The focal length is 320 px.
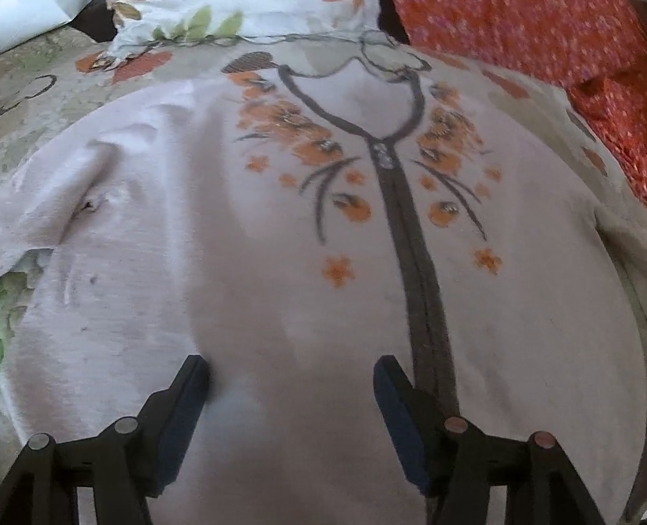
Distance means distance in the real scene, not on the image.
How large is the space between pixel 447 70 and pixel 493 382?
42.6 cm

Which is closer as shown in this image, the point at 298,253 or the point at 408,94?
the point at 298,253

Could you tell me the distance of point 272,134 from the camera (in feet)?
0.761

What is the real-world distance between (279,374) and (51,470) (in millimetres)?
96

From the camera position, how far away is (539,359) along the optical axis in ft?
0.466

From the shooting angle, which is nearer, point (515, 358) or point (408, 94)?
point (515, 358)

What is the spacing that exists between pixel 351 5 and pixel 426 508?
0.547m

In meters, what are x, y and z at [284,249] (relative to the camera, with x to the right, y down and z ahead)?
(-0.020, -0.007, 0.168)

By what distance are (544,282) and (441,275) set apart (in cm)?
8.2

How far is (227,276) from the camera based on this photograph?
15.4 cm

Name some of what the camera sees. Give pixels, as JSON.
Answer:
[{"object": "quilted bedspread", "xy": [35, 98]}]

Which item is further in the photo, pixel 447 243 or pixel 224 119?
pixel 224 119

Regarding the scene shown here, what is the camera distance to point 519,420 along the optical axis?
0.123m

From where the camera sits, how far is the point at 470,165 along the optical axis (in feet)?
0.755

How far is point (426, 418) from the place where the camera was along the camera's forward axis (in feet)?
0.259

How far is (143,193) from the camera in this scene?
0.182 m

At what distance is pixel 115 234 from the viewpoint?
6.26 inches

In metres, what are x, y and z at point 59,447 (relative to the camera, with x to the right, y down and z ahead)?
(-0.069, 0.050, 0.053)
